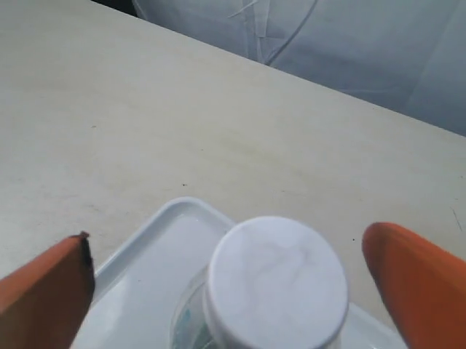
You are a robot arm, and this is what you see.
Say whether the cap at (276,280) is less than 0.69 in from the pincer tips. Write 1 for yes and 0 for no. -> 0
